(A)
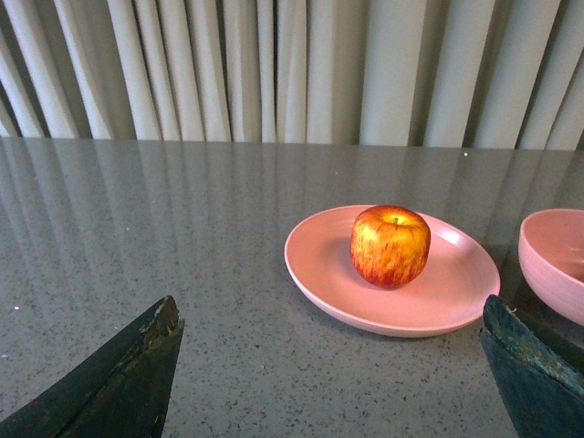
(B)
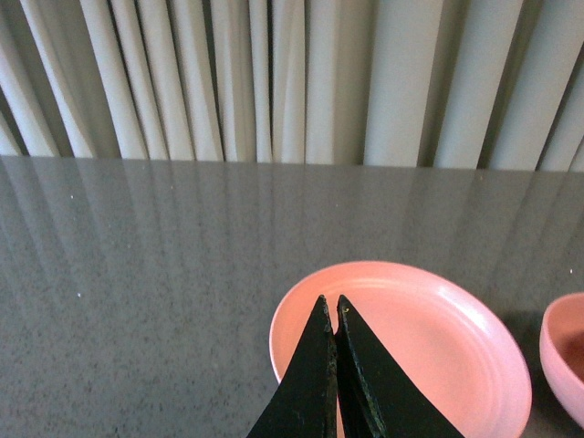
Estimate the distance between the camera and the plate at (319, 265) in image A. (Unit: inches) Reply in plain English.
Relative to the camera, the plate at (319, 265) in image A sits at a depth of 14.2 inches.

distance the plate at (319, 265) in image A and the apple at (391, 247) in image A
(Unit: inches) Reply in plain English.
The segment joining the plate at (319, 265) in image A and the apple at (391, 247) in image A has a length of 3.3 inches.

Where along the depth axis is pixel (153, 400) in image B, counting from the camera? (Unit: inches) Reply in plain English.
The camera's distance to pixel (153, 400) in image B comes out to 10.6 inches.

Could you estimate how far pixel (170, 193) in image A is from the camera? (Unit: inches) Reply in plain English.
Seen from the camera, pixel (170, 193) in image A lies at a depth of 20.6 inches.

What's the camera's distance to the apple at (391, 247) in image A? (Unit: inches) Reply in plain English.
Along the camera's viewing axis, the apple at (391, 247) in image A is 11.8 inches out.

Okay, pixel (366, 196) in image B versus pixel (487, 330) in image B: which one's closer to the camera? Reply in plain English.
Of pixel (366, 196) in image B and pixel (487, 330) in image B, nearest the camera position is pixel (487, 330) in image B.

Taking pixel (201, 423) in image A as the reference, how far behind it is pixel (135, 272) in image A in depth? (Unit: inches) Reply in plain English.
Behind pixel (201, 423) in image A, at a greater camera distance, sits pixel (135, 272) in image A, by 5.3 inches.

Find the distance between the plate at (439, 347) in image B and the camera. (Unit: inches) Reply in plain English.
Looking through the camera, the plate at (439, 347) in image B is about 12.1 inches away.

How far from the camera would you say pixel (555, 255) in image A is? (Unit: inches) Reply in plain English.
As far as I can tell, pixel (555, 255) in image A is 14.2 inches from the camera.

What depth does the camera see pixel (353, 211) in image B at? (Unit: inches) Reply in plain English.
Pixel (353, 211) in image B is at a depth of 20.8 inches.

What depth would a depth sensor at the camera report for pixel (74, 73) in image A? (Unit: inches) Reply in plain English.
From the lens, pixel (74, 73) in image A is about 27.1 inches away.

